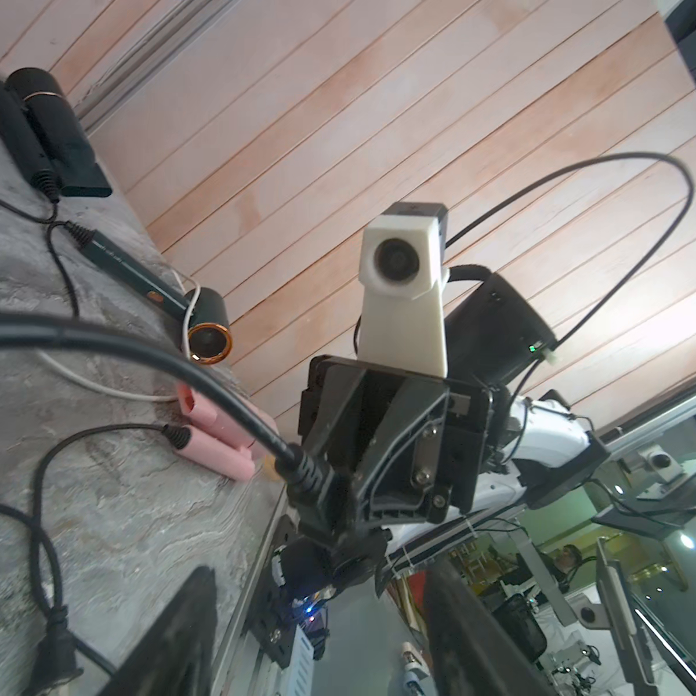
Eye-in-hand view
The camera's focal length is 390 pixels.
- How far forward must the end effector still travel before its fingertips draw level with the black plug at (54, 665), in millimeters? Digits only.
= 59
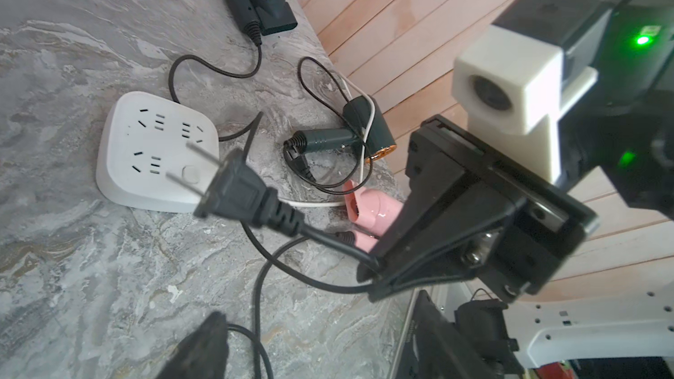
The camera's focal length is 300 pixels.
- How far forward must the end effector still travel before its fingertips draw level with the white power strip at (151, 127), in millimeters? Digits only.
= 186
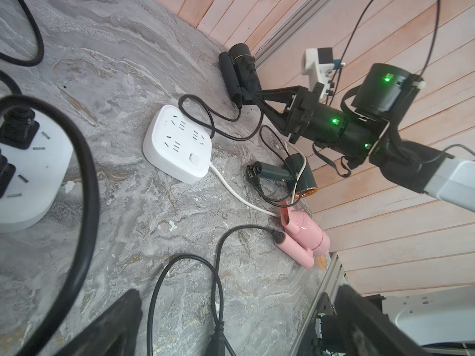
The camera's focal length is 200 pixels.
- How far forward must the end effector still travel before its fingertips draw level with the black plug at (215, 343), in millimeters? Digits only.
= 68
